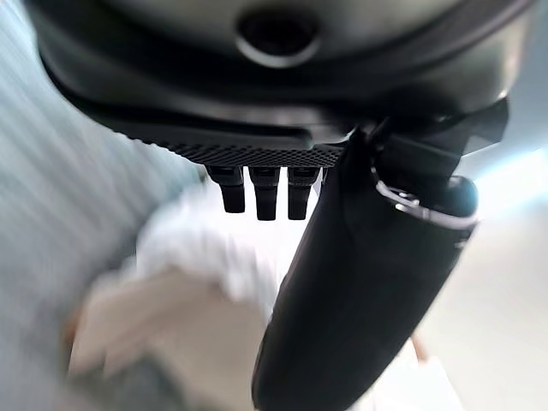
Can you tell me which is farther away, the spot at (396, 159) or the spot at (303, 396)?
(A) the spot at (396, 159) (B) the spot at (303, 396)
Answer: (B)
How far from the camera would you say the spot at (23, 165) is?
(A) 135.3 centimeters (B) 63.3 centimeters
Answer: (B)
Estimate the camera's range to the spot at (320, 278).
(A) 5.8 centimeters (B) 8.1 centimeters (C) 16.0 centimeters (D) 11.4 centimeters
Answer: (B)
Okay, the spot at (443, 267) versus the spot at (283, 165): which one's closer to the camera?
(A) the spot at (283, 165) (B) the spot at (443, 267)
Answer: (B)
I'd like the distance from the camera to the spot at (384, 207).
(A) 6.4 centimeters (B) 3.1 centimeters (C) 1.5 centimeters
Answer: (A)
